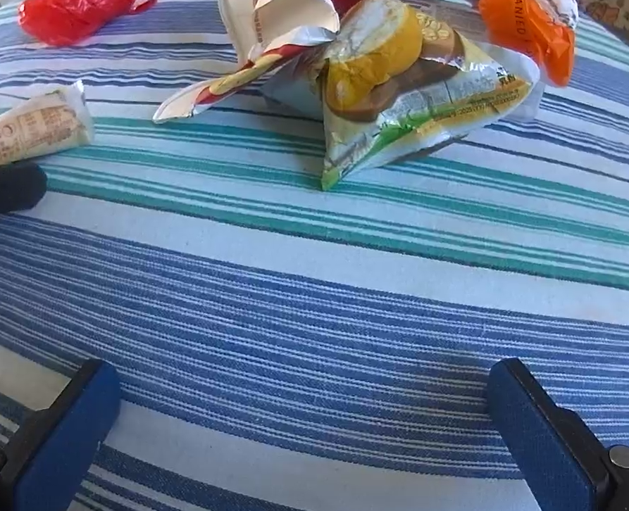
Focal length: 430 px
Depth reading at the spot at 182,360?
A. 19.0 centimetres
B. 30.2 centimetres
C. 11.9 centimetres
C
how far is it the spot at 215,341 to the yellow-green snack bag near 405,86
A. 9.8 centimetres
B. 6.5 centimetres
A
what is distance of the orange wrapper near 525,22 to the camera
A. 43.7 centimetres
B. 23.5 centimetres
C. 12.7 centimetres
C
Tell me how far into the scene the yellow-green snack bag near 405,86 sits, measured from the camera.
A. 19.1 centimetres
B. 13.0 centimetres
B
